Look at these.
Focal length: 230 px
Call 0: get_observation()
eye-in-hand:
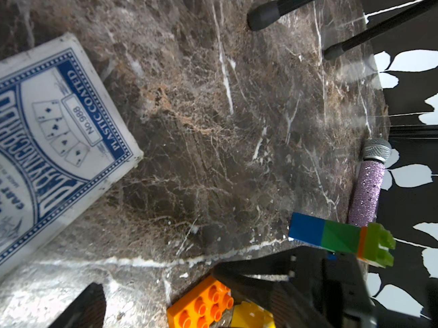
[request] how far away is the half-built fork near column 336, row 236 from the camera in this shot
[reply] 28.6 centimeters.
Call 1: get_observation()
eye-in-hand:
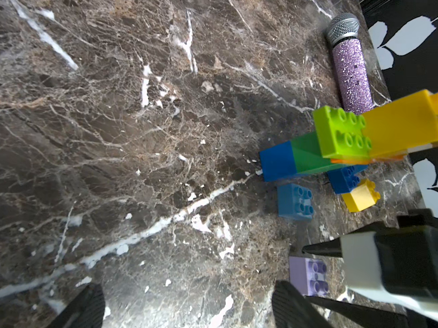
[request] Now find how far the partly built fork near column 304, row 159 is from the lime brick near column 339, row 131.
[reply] 5.9 centimeters.
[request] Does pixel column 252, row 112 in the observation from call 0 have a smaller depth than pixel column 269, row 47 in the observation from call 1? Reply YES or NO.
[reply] YES.
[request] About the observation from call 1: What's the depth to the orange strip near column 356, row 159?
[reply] 18.3 centimeters.
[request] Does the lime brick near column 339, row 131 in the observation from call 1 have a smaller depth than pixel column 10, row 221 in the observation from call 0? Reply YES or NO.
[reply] NO.
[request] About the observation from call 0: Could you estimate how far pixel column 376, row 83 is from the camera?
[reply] 64.6 centimeters.
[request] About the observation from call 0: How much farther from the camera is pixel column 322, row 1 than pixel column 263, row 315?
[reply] 13.4 centimeters.
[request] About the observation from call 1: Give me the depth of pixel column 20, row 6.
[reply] 13.5 centimeters.
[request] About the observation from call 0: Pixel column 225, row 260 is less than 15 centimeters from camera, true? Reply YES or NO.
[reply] NO.
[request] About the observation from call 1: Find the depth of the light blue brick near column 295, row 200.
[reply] 25.3 centimeters.
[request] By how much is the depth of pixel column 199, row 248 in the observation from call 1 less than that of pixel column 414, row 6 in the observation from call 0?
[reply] 10.0 centimeters.
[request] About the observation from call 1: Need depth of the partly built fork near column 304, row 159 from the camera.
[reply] 22.1 centimeters.
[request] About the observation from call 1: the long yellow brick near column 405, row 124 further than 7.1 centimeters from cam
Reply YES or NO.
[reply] YES.
